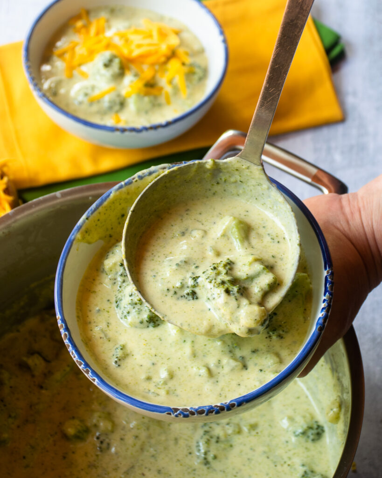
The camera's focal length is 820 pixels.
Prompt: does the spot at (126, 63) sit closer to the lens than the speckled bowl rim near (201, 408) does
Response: Nope

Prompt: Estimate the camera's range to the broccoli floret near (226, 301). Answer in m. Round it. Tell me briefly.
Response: Maybe 0.41 meters.

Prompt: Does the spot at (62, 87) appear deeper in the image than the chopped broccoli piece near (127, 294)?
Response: Yep

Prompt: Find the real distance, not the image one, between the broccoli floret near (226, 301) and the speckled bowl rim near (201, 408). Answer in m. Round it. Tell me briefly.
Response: Close to 0.05 meters.

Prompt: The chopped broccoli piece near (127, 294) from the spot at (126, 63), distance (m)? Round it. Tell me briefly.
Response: They're about 0.27 meters apart.

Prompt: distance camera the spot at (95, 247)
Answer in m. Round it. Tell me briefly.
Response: It's about 0.46 meters away.

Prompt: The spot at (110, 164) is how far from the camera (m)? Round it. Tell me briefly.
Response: Estimated at 0.65 meters.

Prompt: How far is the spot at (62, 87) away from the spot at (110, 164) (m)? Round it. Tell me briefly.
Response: Around 0.07 meters.

